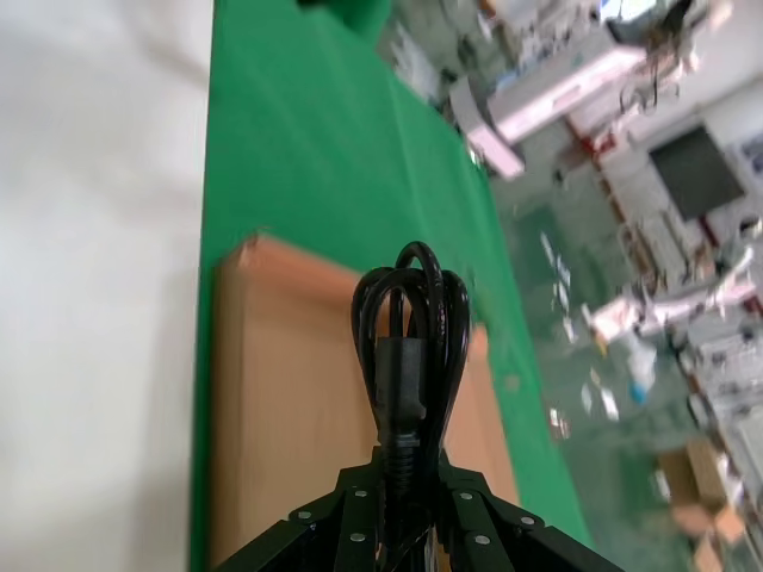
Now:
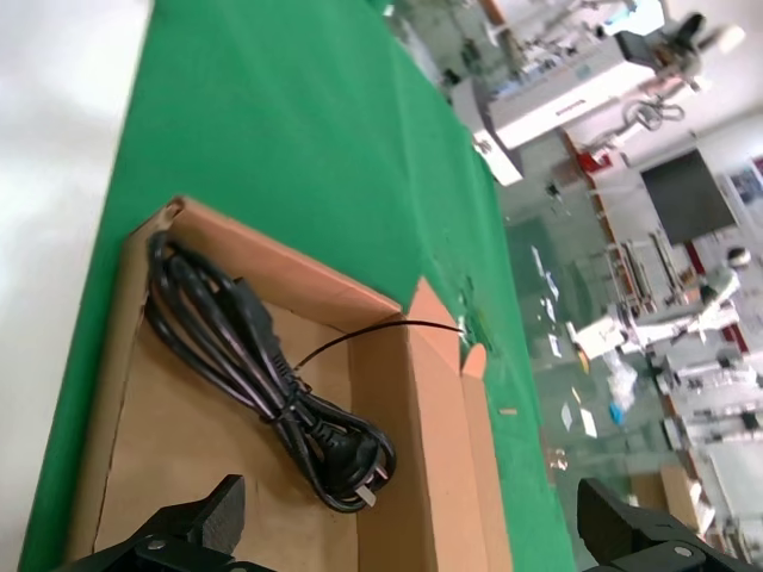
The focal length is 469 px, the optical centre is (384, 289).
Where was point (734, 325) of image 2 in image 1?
[755, 297]
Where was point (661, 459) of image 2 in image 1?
[687, 436]
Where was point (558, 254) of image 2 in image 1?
[569, 239]
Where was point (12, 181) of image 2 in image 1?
[149, 235]
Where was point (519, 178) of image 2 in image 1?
[521, 170]
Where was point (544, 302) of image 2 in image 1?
[556, 287]
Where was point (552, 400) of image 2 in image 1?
[571, 385]
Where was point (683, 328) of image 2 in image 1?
[700, 302]
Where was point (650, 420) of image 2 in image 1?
[674, 398]
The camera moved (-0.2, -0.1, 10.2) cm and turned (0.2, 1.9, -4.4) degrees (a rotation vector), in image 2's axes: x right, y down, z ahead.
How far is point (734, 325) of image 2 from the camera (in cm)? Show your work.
Same point in image 1: (755, 297)
Lens distortion: small
Without the rotation = (755, 297) rotated by (-0.2, -1.9, 4.4) degrees = (729, 326)
Shift in x = 729 - 734 = -5 px, too small to triangulate
Depth ≈ 549.5 cm
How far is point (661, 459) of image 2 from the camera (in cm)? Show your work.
Same point in image 1: (687, 436)
Lens distortion: small
Without the rotation = (687, 436) rotated by (-0.2, -1.9, 4.4) degrees = (654, 457)
Shift in x = 654 - 661 = -7 px, too small to triangulate
Depth ≈ 464.9 cm
